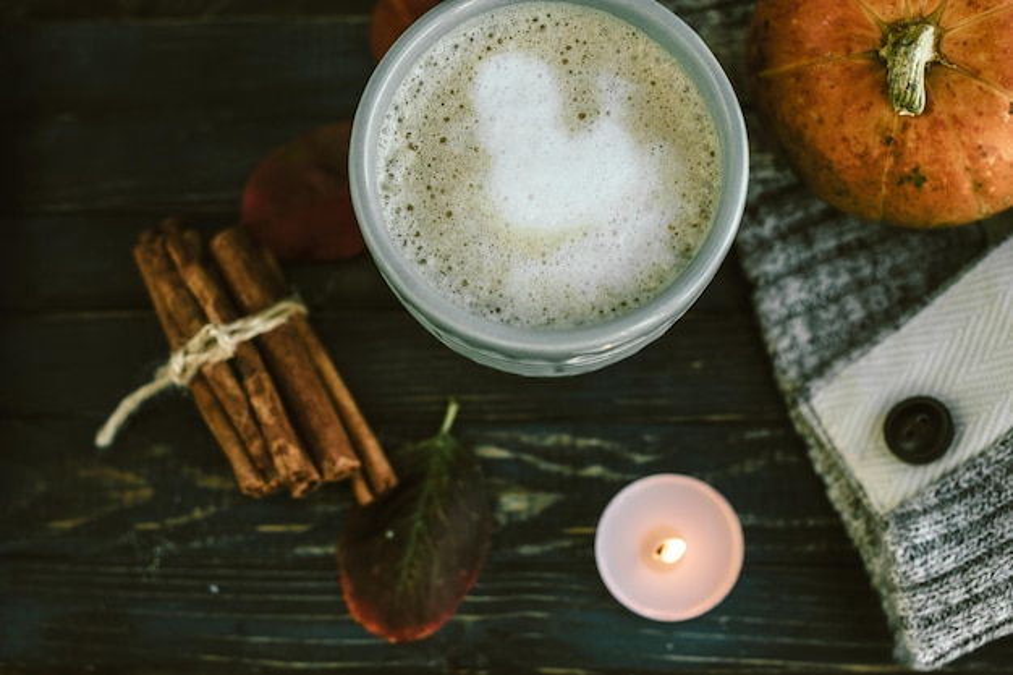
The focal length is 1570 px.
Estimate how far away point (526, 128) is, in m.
0.34
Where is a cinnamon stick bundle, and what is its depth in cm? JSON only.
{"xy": [261, 373], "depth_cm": 39.4}
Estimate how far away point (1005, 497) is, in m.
0.38
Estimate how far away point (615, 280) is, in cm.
34.0
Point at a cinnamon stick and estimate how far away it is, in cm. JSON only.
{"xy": [245, 360], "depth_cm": 39.5}
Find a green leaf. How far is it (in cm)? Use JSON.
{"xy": [416, 539], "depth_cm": 40.2}
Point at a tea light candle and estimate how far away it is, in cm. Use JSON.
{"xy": [669, 547], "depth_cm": 39.2}
